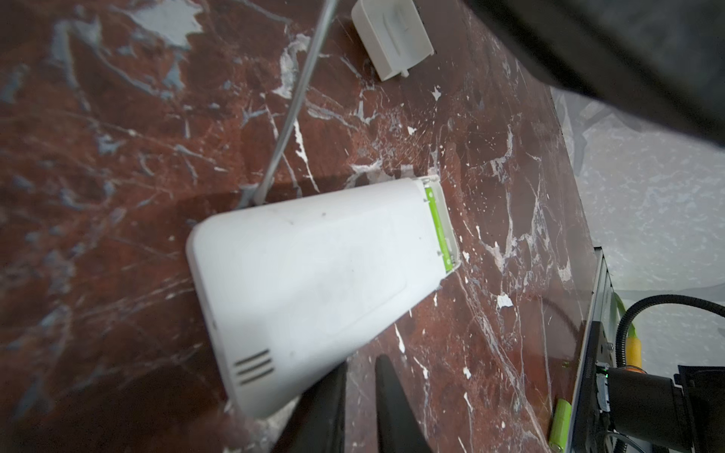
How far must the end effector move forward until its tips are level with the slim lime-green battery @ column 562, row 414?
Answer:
68 millimeters.
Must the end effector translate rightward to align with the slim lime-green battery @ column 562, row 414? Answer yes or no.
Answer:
Yes.
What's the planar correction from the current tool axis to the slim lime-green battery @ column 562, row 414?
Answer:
181 millimeters to the right / 153 millimeters down.
